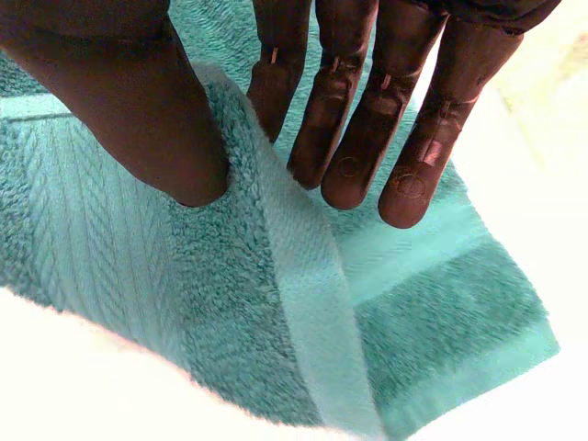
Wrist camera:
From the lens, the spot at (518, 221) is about 39 centimetres away.
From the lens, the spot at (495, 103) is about 54 centimetres away.
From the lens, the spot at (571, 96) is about 49 centimetres away.
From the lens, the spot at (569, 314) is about 36 centimetres away.
